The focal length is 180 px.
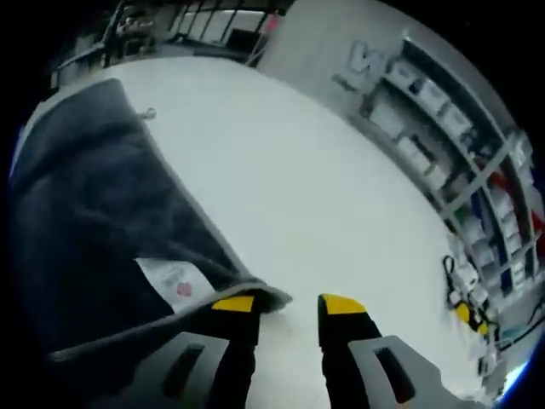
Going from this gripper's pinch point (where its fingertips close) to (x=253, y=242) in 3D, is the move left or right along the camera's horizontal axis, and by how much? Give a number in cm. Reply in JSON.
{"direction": "left", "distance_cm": 4.0}

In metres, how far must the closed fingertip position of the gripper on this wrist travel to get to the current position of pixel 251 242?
0.06

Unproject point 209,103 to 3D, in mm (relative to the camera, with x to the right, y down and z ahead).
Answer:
(-154, -226, 301)

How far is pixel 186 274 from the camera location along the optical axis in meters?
0.11

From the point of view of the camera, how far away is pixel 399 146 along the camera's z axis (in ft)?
5.37

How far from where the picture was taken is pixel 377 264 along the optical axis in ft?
0.74

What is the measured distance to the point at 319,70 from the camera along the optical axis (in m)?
1.88

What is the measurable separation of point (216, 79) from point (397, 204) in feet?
2.11

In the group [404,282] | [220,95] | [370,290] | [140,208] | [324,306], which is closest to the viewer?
[324,306]

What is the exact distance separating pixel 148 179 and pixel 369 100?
8.191 feet

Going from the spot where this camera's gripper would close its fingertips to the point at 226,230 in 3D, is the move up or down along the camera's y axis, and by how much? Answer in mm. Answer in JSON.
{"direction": "up", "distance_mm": 39}

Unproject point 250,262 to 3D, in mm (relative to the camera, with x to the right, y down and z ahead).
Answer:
(-29, 44, 152)

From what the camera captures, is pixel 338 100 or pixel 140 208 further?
pixel 338 100

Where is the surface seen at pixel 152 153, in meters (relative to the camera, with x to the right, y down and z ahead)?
(-0.155, -0.069, 0.163)

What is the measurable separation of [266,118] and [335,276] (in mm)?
337

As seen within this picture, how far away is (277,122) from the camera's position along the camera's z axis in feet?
1.18

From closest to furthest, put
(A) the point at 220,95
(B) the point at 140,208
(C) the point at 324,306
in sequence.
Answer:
(C) the point at 324,306 → (B) the point at 140,208 → (A) the point at 220,95

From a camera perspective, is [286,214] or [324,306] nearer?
[324,306]

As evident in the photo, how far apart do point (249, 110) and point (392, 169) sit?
0.56 m

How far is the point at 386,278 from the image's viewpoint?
0.22 m

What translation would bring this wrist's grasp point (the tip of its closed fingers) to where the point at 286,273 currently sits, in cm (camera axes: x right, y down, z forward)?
(-0.9, 0.0, 3.3)

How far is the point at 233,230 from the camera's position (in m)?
0.16

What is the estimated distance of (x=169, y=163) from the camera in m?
0.17

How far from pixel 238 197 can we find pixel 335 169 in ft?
0.73

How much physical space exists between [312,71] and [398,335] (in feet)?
9.13

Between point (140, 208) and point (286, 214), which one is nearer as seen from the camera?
point (140, 208)

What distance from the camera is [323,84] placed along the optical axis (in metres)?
1.99
